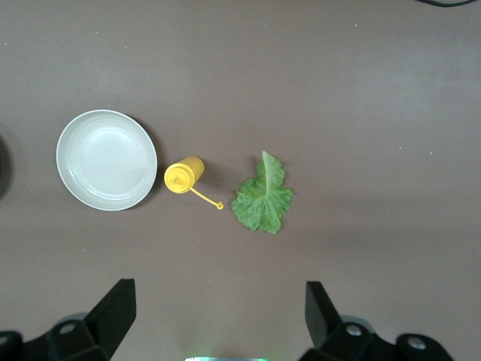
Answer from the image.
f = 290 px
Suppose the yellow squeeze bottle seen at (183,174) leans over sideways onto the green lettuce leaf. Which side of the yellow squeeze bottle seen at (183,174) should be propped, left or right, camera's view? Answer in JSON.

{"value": "right"}

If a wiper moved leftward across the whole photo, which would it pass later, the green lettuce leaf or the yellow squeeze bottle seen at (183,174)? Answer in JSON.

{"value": "the yellow squeeze bottle"}

